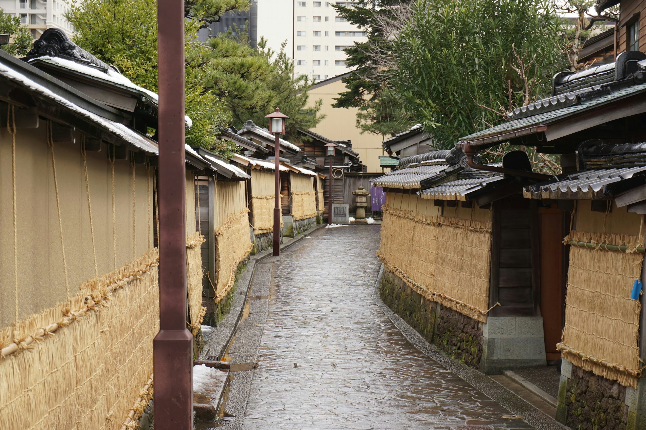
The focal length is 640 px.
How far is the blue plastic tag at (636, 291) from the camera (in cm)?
652.3
